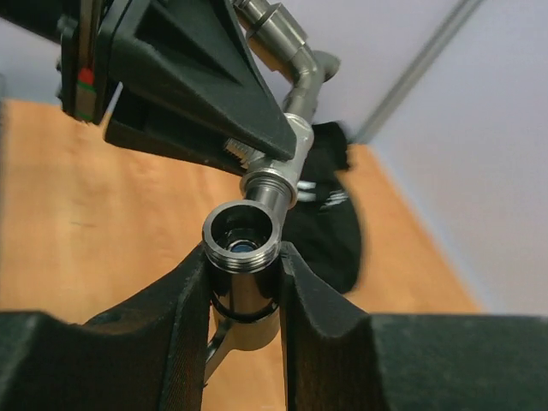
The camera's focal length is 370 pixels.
Tell me the distance between the point at (508, 58) and the point at (229, 65). I need it in centimeters. Roughly is fine.
Answer: 68
Distance of the point at (229, 65) from the lens in centimeters? Roughly is fine.
Answer: 15
how much deeper in the frame is the point at (145, 150) than the point at (259, 289)
I need it in centimeters. Roughly is fine.
Answer: 5
The point at (295, 146) further away than the point at (203, 98)?
Answer: yes
From the camera, how far is the point at (508, 58) in centimeters? Roughly is fine.
Answer: 64
From the point at (203, 98), how far is the point at (15, 79) in centimeters? Roughly is fine.
Answer: 53
Please tell me the depth of the point at (15, 79) as seen from the camera. I need it in centimeters. Roughly is fine.
Answer: 52
